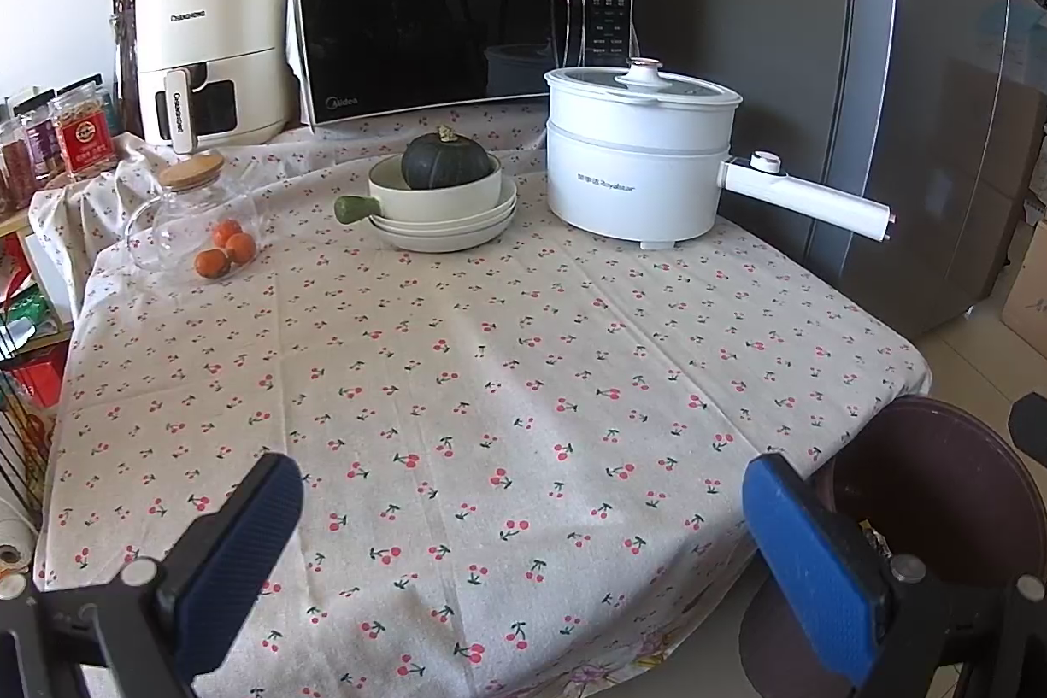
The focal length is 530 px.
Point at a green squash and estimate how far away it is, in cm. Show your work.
Location: (437, 160)
Endpoints: (404, 180), (477, 143)
Size in pixels = sqrt((477 - 404)^2 + (180 - 143)^2) = 82 px
Physical size: about 9.2 cm
Distance = focal length * physical size / size in pixels = 530 * 9.2 / 82 = 59.5 cm
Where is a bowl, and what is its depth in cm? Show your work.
Location: (398, 202)
Endpoints: (368, 189), (500, 189)
Size in pixels = 500 - 368 = 132 px
Physical size: about 14.4 cm
Distance = focal length * physical size / size in pixels = 530 * 14.4 / 132 = 57.8 cm
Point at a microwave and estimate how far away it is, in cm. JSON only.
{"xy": [426, 14], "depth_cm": 58.1}
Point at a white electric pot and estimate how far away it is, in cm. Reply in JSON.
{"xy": [640, 164], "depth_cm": 53.0}
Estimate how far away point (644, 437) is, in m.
0.344
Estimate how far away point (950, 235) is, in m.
0.708
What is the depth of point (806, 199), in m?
0.510
